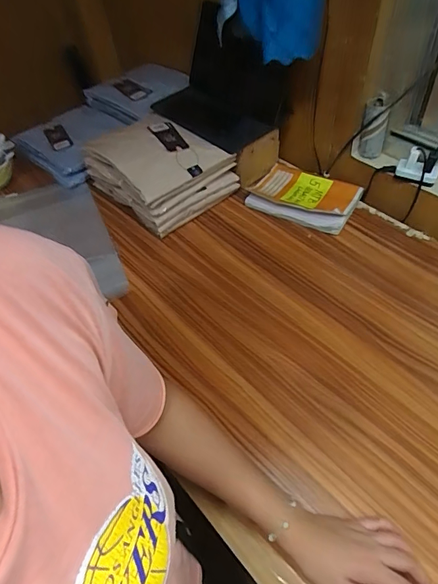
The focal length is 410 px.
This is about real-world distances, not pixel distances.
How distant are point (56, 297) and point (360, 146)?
75.6 cm

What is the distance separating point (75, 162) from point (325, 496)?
830 millimetres

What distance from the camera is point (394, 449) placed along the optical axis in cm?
54.8

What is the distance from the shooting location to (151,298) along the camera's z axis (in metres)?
0.737

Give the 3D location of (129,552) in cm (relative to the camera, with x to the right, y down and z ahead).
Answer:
(-5.3, 15.2, 24.1)

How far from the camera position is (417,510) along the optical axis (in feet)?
1.648

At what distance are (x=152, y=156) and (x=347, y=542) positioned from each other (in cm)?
68.9

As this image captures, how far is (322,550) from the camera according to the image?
44.1cm

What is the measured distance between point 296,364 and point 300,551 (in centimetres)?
25.6

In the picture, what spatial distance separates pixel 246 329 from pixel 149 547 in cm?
44.7

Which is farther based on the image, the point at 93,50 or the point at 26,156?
the point at 93,50

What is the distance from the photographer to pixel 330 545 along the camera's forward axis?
1.453ft

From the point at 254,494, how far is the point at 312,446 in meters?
0.139

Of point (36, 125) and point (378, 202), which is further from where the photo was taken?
point (36, 125)

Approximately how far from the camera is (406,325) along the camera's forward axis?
0.660m

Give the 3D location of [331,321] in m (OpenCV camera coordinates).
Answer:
(0.185, 0.048, 0.680)

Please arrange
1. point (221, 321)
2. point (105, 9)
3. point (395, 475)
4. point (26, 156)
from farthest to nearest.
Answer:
1. point (105, 9)
2. point (26, 156)
3. point (221, 321)
4. point (395, 475)

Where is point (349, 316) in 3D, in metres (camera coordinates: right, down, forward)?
(0.215, 0.041, 0.681)

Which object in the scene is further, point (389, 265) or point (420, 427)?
point (389, 265)

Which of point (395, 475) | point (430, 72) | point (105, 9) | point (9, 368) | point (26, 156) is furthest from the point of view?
point (105, 9)

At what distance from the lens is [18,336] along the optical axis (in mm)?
214

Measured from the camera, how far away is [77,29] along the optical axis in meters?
1.228

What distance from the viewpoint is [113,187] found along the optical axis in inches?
34.23
